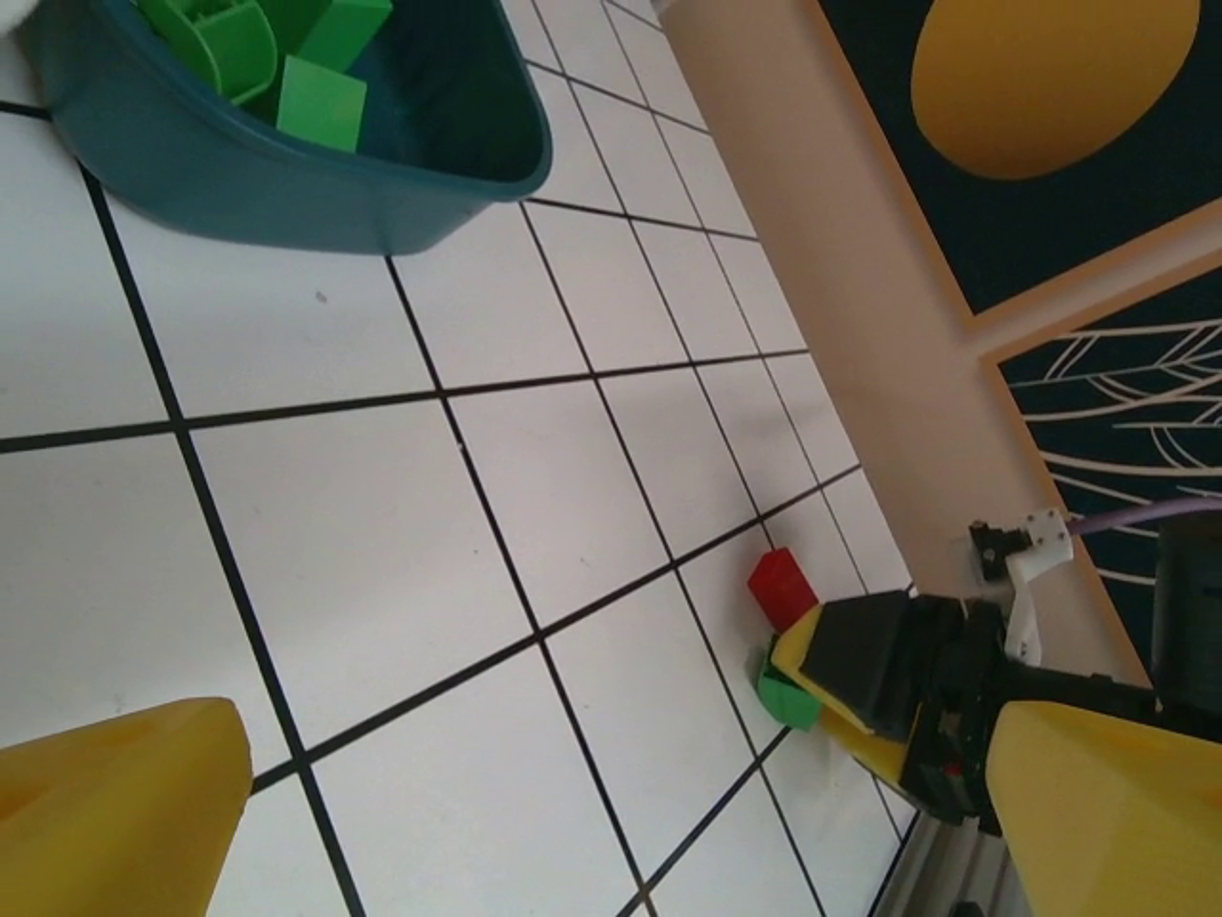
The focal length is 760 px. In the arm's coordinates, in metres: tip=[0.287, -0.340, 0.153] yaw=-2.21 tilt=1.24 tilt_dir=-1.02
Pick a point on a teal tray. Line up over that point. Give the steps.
Teal tray: pixel (287, 191)
Spot straight below the gripper: (167, 848)
Error right in the image ≈ -0.039 m (measured in the arm's xy plane; from this camera angle, the point appears right of the landing spot)
Error up in the image ≈ 0.160 m
Image right, in the arm's axes = (cos(yaw), sin(yaw)) = (cos(-2.21), sin(-2.21)) = (-0.597, -0.803)
Image up, in the arm's axes = (-sin(yaw), cos(yaw)) = (0.803, -0.597)
Move = error right · image right + error up · image up = -0.039 · (-0.597, -0.803) + 0.160 · (0.803, -0.597) = (0.152, -0.064) m
Goal = tip + move = (0.287, -0.340) + (0.152, -0.064) = (0.439, -0.404) m
Distance to move = √(0.152² + (-0.064)²) = 0.165 m
Lined up before the move (within 0.02 m)? 0.165 ≥ 0.02, so no
